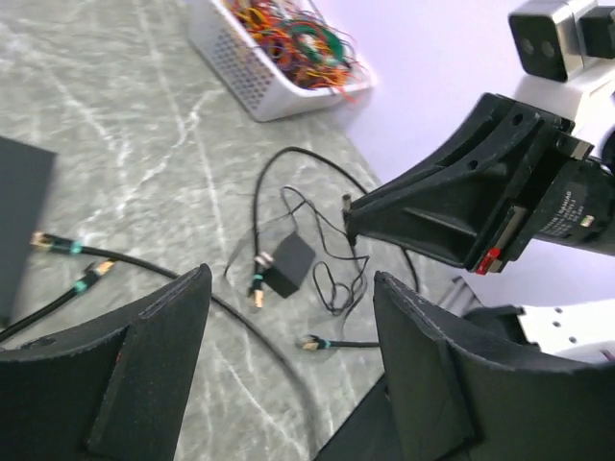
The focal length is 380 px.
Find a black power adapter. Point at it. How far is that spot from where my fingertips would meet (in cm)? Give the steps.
Where the fingertips would meet: at (291, 277), depth ~ 14.9 cm
Black power adapter: at (293, 254), depth ~ 45.5 cm
Ahead = object depth - fingertip depth = 45.5 - 14.9 = 30.6 cm
Right of the fingertips ~ -0.9 cm
Down from the fingertips ~ 0.9 cm
Total distance = sqrt(ahead**2 + right**2 + down**2) = sqrt(30.6**2 + (-0.9)**2 + 0.9**2) = 30.6 cm
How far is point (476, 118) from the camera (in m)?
0.23
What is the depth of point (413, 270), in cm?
66.8
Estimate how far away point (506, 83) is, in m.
0.65
